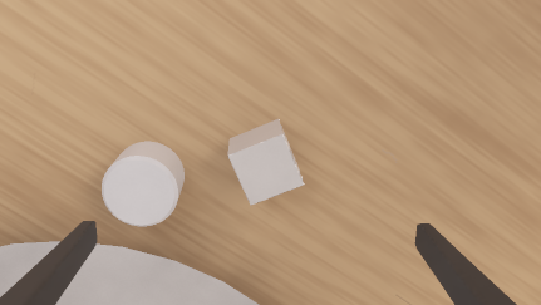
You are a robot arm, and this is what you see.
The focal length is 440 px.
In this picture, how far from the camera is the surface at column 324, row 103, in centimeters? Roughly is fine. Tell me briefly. Looks like 18 cm.
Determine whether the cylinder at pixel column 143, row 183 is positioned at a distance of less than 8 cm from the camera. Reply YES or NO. NO
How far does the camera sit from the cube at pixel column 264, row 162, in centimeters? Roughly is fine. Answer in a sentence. It's 16 cm away.
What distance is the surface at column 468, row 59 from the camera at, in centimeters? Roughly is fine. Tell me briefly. 18 cm, roughly.
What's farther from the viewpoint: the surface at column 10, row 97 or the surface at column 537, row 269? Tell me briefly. Probably the surface at column 537, row 269.
